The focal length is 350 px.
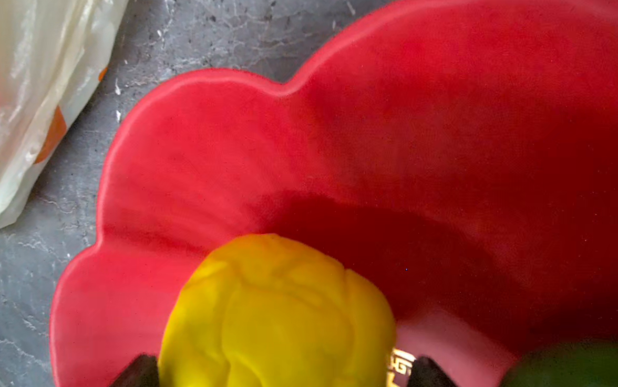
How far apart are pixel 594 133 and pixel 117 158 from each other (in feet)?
0.397

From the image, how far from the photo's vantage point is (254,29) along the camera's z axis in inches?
5.47

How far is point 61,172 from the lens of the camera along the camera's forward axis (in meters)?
0.210

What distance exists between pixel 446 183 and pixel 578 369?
4.5cm

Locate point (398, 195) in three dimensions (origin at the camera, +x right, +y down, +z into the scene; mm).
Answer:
(25, 0, 103)

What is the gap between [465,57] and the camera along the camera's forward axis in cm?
7.0

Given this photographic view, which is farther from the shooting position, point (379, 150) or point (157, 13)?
point (157, 13)

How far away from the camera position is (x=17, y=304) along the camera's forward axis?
0.256 metres

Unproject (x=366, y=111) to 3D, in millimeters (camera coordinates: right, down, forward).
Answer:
(13, -18, 84)

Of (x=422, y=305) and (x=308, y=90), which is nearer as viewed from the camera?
(x=308, y=90)

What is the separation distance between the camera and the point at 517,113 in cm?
7.6

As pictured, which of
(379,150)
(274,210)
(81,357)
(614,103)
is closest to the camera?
(614,103)

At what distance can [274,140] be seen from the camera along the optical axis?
0.319ft

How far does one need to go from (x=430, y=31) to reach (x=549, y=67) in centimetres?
2.2

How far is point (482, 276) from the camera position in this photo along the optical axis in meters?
0.108

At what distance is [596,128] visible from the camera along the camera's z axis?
0.073 meters

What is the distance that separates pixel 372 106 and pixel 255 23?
0.264 ft

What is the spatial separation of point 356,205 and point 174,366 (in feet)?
0.209

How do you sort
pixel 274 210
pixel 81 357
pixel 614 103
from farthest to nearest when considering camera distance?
pixel 81 357, pixel 274 210, pixel 614 103

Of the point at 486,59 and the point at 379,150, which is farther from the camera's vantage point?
the point at 379,150

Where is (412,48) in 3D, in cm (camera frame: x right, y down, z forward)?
(2.0, -2.7, 7.1)

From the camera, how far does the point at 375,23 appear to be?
0.227 feet
